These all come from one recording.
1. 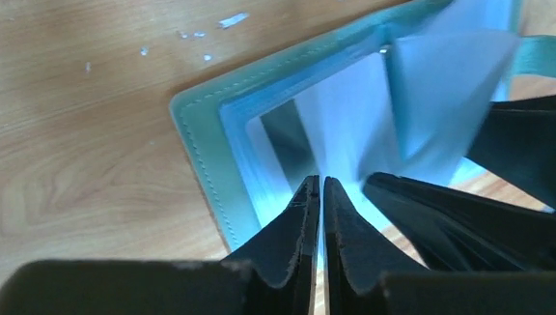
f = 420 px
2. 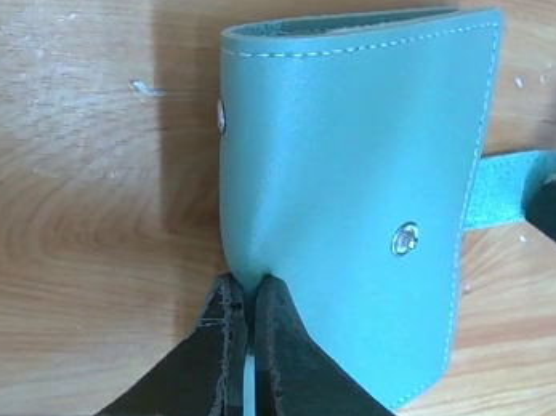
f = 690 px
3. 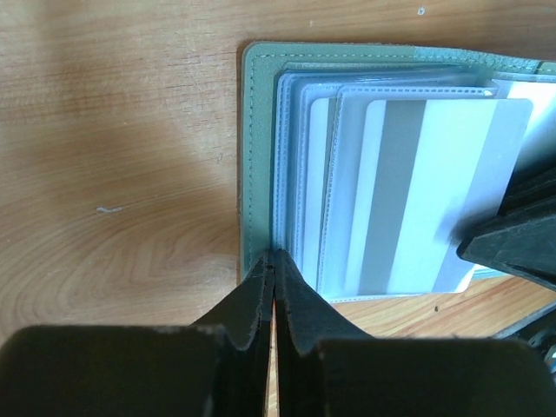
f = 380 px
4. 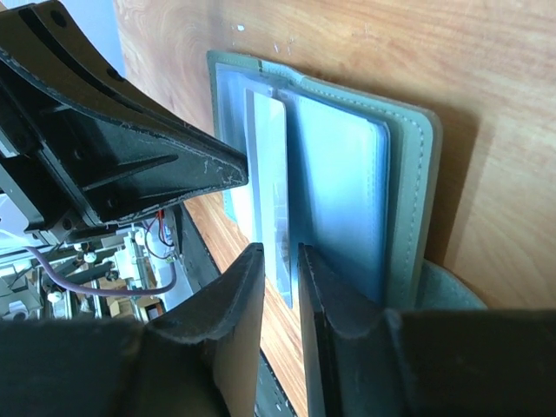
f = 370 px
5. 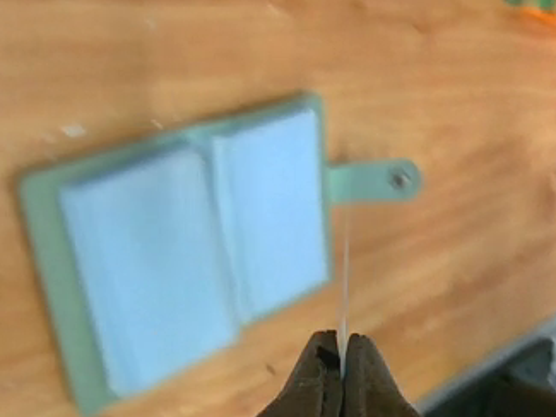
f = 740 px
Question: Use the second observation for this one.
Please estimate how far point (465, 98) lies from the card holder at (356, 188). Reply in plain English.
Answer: The distance from point (465, 98) to the card holder at (356, 188) is 1.5 inches.

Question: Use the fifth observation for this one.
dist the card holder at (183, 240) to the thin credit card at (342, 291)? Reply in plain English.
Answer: A straight line from the card holder at (183, 240) to the thin credit card at (342, 291) would be 5.2 inches long.

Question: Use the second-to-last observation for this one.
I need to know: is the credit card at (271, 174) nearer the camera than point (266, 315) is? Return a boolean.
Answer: True

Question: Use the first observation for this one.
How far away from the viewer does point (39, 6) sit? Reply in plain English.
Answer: Point (39, 6) sits 4.0 inches from the camera.

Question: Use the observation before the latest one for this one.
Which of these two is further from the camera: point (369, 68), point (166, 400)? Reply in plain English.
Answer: Depth comparison of point (369, 68) and point (166, 400): the farther is point (369, 68).

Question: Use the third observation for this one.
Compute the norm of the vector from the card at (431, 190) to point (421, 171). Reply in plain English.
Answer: The real-world distance between the card at (431, 190) and point (421, 171) is approximately 0.4 inches.

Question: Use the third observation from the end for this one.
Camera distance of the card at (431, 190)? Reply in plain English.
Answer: The card at (431, 190) appears at a camera distance of 5.3 inches.

